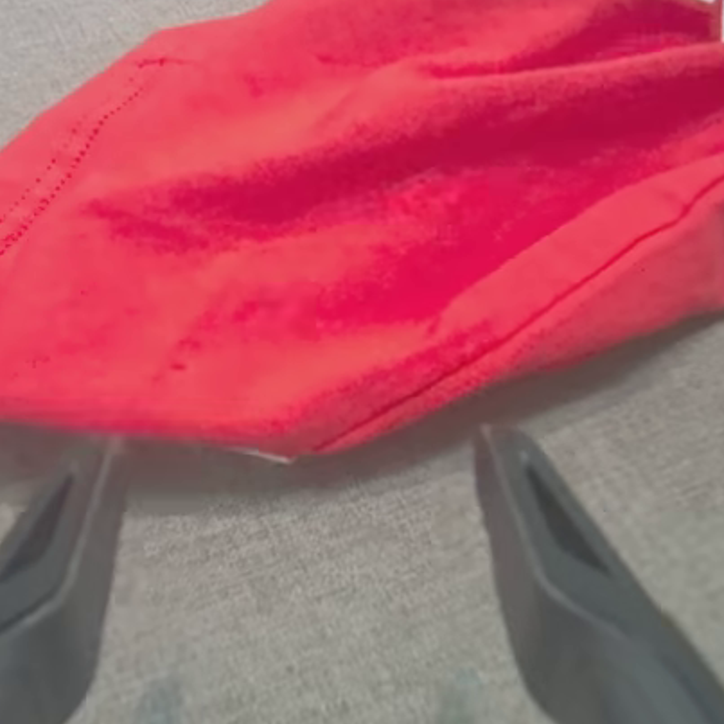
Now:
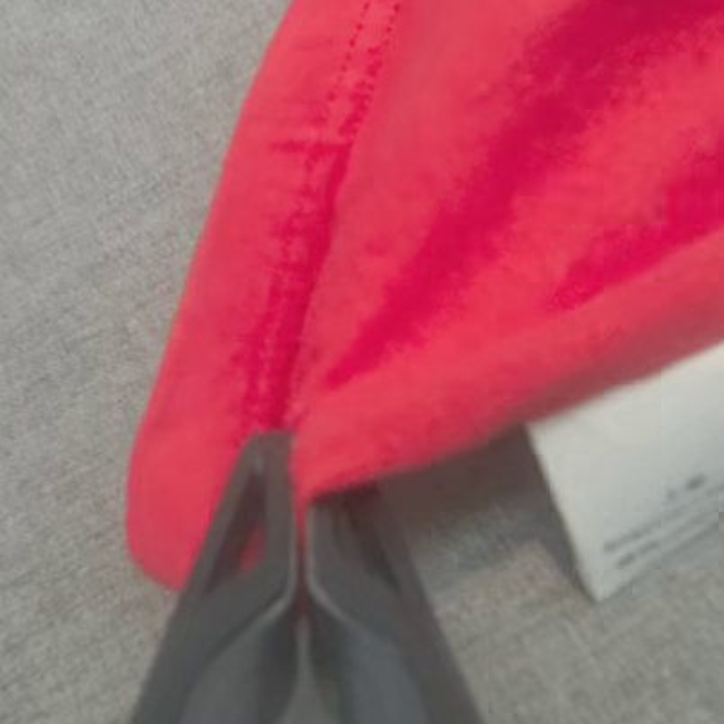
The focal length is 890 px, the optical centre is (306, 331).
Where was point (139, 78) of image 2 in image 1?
out of view
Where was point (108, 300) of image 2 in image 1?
out of view
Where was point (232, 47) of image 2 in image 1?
out of view
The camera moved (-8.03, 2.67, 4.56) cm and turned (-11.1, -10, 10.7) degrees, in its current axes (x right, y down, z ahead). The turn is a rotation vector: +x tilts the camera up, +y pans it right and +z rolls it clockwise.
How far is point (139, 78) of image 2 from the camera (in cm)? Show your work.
Match in image 1: out of view, so can't triangulate
Estimated depth: about 16.6 cm
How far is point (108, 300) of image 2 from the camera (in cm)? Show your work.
Match in image 1: out of view, so can't triangulate
Estimated depth: about 14.3 cm
